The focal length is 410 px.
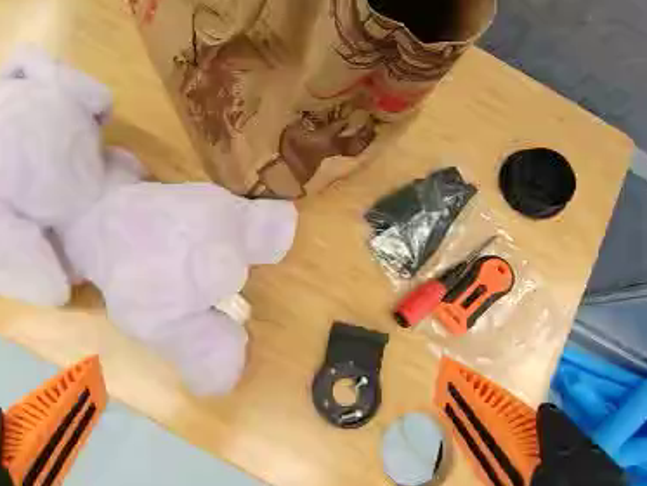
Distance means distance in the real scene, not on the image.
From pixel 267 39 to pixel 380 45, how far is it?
166mm

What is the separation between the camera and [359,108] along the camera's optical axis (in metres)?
0.337

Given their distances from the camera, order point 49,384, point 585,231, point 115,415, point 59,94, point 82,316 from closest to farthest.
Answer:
point 49,384 → point 59,94 → point 82,316 → point 585,231 → point 115,415

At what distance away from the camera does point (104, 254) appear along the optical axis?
1.037 feet

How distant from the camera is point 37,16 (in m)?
0.467

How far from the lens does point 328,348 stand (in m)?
0.443

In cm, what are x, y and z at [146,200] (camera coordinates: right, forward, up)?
(-14.5, 32.8, 3.4)

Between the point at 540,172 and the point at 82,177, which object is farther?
the point at 540,172

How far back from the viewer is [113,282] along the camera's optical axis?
31.8 cm

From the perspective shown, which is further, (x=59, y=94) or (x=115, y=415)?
(x=115, y=415)

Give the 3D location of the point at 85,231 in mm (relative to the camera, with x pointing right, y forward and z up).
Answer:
(-190, 313, 9)

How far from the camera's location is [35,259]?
0.287 meters

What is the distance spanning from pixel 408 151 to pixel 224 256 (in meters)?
0.288

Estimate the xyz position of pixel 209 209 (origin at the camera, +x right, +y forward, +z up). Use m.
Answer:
(-0.099, 0.349, 0.028)

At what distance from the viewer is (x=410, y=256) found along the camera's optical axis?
19.28 inches

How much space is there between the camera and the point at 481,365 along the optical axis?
1.560 ft

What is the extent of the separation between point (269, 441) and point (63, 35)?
0.512m

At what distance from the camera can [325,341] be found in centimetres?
44.9

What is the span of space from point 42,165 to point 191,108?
186 millimetres

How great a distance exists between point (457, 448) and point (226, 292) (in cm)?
30.4

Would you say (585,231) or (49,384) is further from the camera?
(585,231)

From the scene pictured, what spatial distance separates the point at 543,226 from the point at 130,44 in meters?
0.542

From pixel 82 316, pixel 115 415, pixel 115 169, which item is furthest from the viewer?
pixel 115 415
